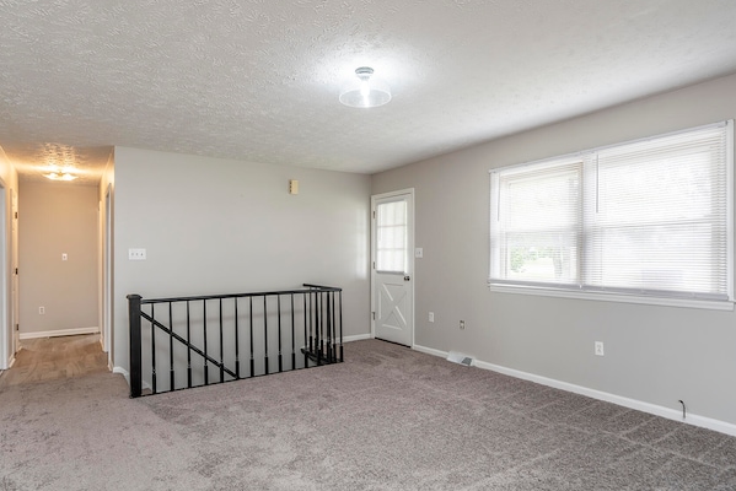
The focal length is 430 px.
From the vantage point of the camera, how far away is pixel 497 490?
89.7 inches

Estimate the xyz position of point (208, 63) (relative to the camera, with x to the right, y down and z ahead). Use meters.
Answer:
(-0.98, -1.12, 2.65)

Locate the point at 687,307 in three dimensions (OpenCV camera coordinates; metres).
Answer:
(2.33, 0.45, 3.17)

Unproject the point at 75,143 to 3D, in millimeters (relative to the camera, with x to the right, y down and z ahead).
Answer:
(-2996, -1051, 4407)

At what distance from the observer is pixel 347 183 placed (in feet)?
20.7

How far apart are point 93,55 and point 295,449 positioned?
8.77 feet

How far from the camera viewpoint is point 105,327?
5.81 m

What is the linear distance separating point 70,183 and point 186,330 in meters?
3.76

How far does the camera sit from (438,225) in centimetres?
535

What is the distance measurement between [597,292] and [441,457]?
2048mm

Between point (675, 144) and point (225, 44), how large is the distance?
3216mm

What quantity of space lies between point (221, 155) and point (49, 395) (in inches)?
116

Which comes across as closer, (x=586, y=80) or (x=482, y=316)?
(x=586, y=80)

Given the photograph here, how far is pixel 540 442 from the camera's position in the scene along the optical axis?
2.85 m

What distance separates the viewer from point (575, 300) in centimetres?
388

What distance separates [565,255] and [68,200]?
739 cm

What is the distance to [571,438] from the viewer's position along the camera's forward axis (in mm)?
2905

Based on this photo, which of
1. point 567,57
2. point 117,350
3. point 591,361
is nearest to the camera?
point 567,57

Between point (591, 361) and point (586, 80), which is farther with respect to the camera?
point (591, 361)

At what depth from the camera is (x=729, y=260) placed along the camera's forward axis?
297 cm

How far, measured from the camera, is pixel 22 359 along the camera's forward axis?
5306 mm

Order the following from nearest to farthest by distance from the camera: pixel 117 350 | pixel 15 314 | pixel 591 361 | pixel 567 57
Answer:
pixel 567 57, pixel 591 361, pixel 117 350, pixel 15 314

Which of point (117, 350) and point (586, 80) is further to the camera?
point (117, 350)
